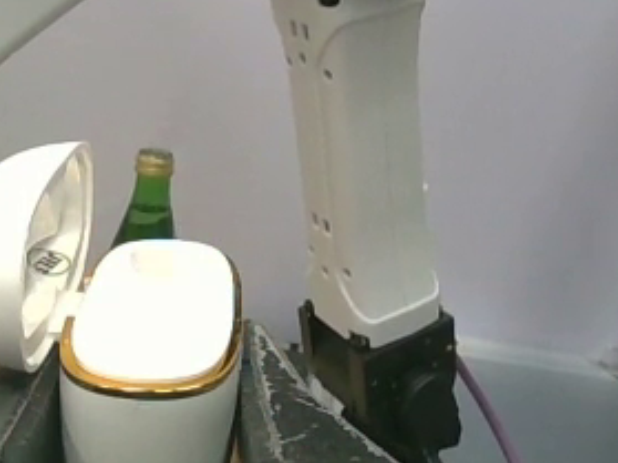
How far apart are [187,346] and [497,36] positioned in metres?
0.686

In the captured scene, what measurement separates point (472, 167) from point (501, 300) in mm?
130

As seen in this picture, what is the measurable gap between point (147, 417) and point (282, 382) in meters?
0.021

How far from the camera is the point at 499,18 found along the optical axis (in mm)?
742

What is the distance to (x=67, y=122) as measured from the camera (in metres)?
0.780

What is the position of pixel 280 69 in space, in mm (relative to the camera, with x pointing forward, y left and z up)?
(761, 27, 143)

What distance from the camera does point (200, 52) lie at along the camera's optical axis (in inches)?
29.82

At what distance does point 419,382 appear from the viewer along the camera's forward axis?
0.476 meters

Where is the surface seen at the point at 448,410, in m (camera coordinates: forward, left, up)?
(0.492, -0.075, -0.099)

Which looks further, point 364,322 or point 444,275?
point 444,275

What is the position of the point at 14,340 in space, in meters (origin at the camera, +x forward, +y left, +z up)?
(0.104, 0.036, -0.013)

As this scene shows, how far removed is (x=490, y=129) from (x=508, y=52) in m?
0.068

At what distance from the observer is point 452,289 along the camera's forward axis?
2.692 ft

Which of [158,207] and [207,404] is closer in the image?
[207,404]

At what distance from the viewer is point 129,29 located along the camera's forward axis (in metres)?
0.752

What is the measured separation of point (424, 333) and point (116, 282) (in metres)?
0.368

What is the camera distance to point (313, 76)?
1.354 feet

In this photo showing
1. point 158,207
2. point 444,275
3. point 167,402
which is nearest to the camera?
point 167,402

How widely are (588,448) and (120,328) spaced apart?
25.44 inches

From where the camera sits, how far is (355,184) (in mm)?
426

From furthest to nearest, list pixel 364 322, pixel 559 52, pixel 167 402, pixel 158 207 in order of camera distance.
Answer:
1. pixel 559 52
2. pixel 158 207
3. pixel 364 322
4. pixel 167 402

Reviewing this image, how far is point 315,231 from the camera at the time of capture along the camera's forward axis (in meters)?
0.465

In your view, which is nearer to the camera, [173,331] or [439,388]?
[173,331]
